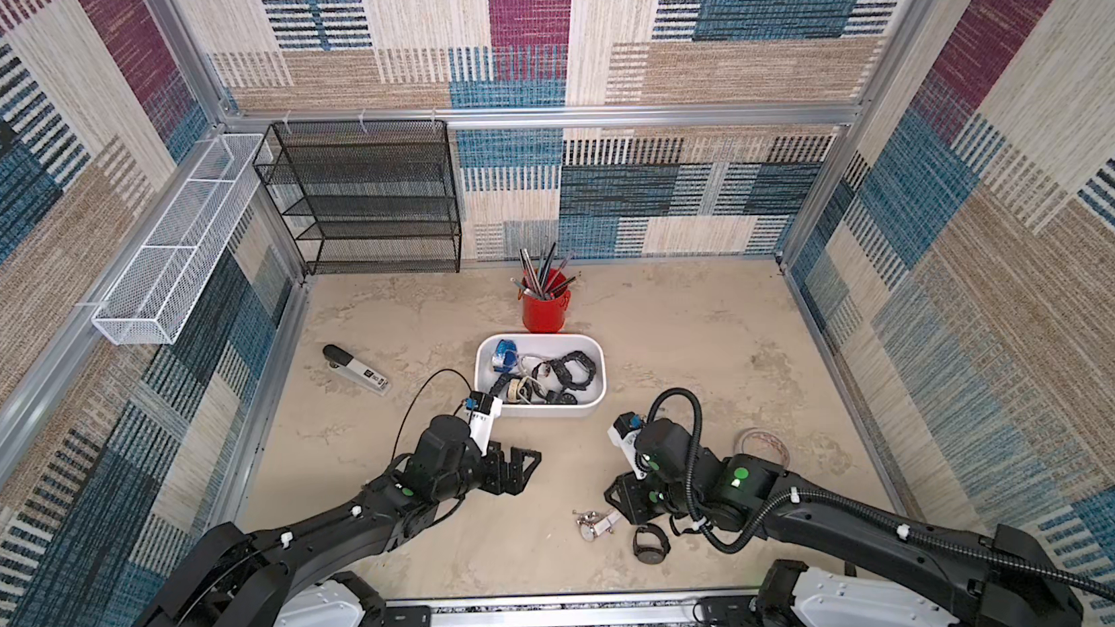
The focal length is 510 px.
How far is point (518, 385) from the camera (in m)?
0.958
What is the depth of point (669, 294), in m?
1.183
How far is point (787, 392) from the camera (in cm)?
100.6
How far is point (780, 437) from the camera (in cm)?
92.5
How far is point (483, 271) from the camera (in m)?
1.226
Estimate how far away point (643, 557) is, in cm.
80.3
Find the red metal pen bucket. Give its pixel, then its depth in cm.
(545, 292), 106.8 cm
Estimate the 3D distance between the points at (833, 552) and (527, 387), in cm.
57.5
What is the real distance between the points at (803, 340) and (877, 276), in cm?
20.0
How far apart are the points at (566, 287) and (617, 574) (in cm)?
52.2
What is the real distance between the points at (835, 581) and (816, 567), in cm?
3.4
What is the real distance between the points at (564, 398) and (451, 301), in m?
0.369
